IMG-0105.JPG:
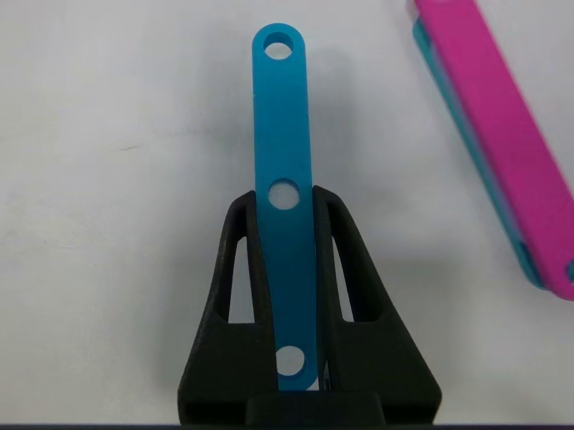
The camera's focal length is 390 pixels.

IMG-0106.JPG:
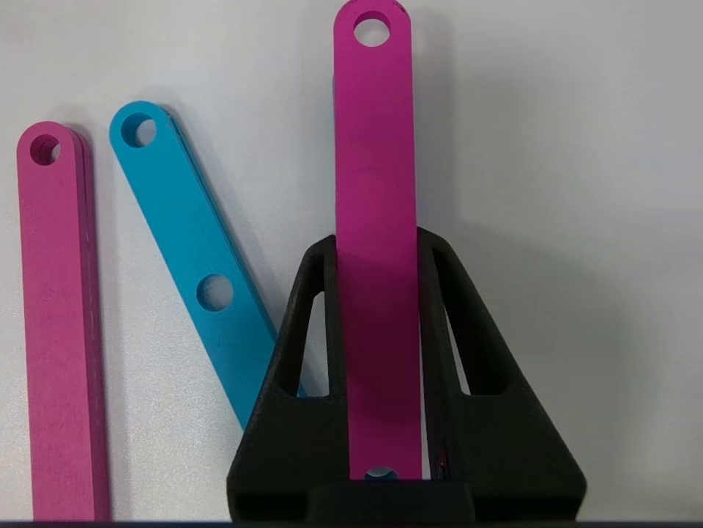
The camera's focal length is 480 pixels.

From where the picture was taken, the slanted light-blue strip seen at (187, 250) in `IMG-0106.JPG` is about 13.0cm away.
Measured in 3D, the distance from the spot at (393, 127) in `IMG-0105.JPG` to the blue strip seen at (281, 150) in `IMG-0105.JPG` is 5.2cm.
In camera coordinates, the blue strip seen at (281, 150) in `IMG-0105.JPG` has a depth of 12.8cm.
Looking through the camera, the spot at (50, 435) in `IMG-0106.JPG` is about 12.6cm away.
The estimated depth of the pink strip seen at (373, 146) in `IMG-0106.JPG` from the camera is 12.1cm.
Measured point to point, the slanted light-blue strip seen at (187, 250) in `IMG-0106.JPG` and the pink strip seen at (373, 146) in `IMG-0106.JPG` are 5.7cm apart.
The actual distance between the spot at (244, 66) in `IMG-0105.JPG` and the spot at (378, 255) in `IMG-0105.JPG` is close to 9.1cm.
